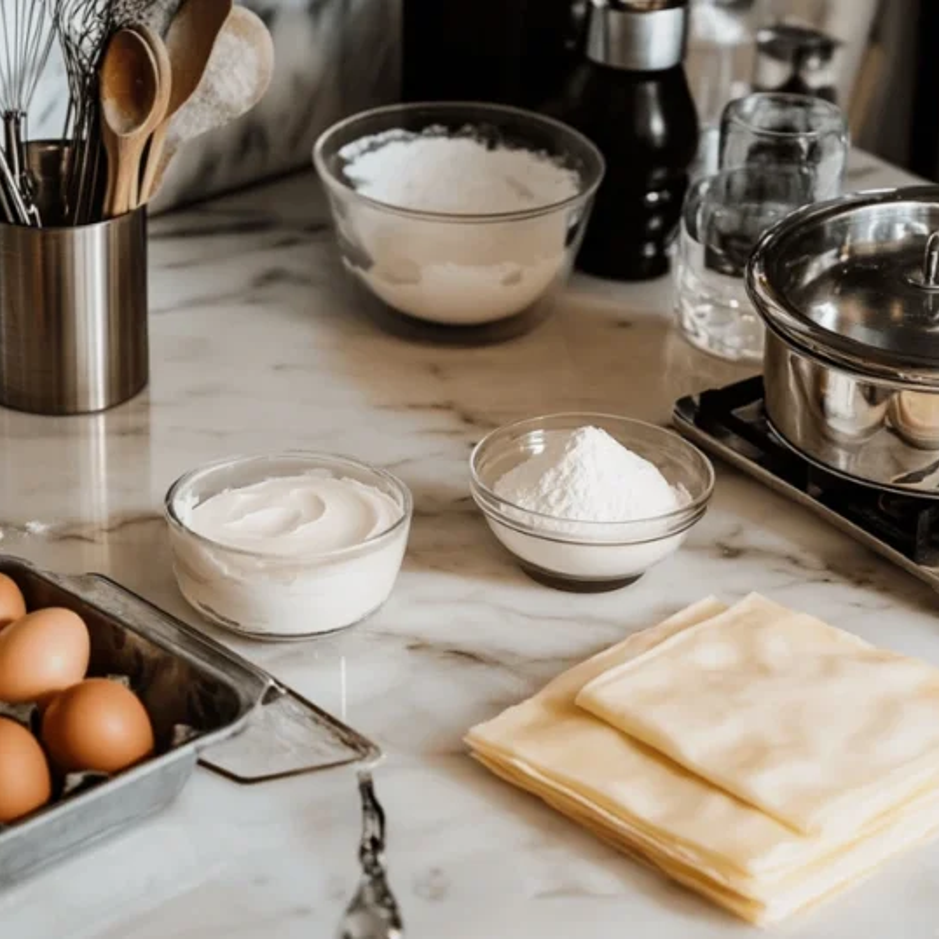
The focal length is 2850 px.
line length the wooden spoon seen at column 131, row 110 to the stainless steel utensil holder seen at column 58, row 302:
0.5 feet
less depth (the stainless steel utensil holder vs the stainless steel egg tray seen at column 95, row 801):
the stainless steel egg tray
